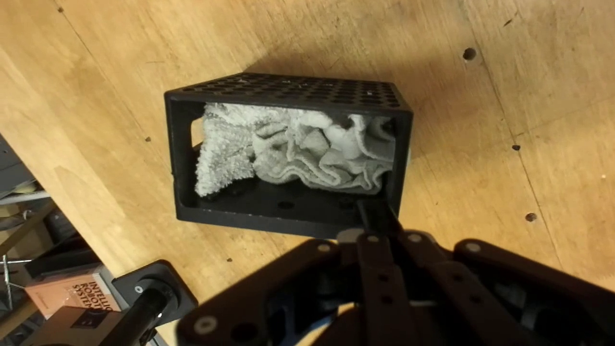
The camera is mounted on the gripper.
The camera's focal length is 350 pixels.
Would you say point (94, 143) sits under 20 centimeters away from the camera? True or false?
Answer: false
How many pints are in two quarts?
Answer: Four pints
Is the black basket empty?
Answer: No, it has cloths in it.
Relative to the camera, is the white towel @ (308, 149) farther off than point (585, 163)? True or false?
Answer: false
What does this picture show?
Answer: It shows a black plastic basket holding crumpled pale cloths on a wooden surface, with part of a dark gripper in front of it.
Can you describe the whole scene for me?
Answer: A black basket with perforated sides sits on a light wooden surface and holds some crumpled white and grey cloths. Dark mechanical parts reach in from the bottom of the view. In the lower left corner there is a black bracket-like piece and some clutter beyond the edge of the surface.
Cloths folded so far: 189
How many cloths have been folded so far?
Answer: 189 cloths
